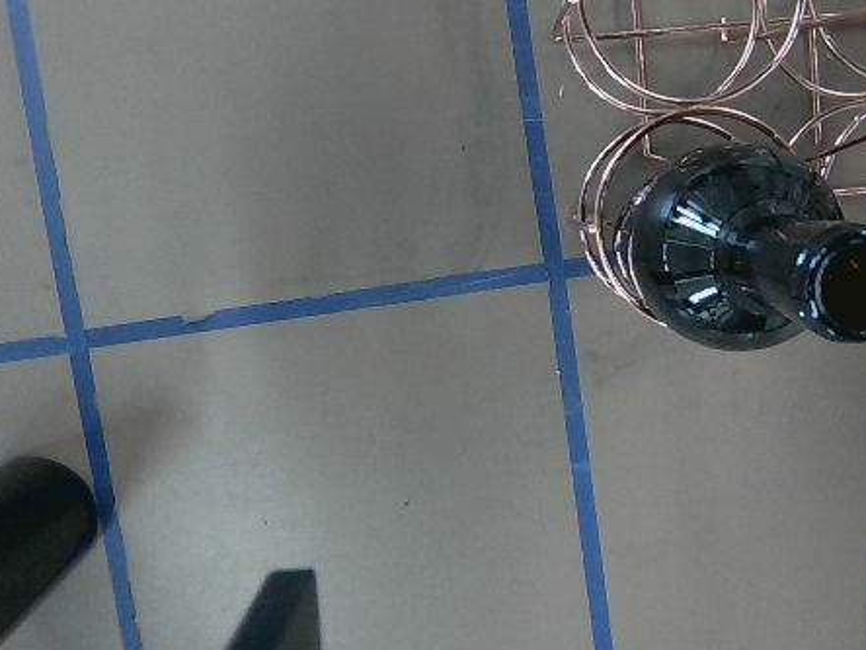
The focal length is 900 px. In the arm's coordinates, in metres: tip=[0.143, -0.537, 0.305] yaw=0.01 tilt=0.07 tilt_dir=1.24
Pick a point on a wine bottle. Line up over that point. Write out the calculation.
Wine bottle: at (736, 244)
Going straight down, the gripper lands at: (534, 345)
Error right in the picture ≈ 0.056 m
Error up in the picture ≈ 0.055 m
Picture right, in the arm's axes = (cos(yaw), sin(yaw)) = (cos(0.01), sin(0.01)) = (1.000, 0.010)
Picture up, in the arm's axes = (-sin(yaw), cos(yaw)) = (-0.010, 1.000)
Move = error right × picture right + error up × picture up = 0.056 × (1.000, 0.010) + 0.055 × (-0.010, 1.000) = (0.055, 0.056) m
New position = tip + move = (0.143, -0.537) + (0.055, 0.056) = (0.198, -0.481) m
Length of the move = √(0.055² + 0.056²) = 0.078 m
Lined up before moving (within 0.02 m)? 0.078 ≥ 0.02, so no
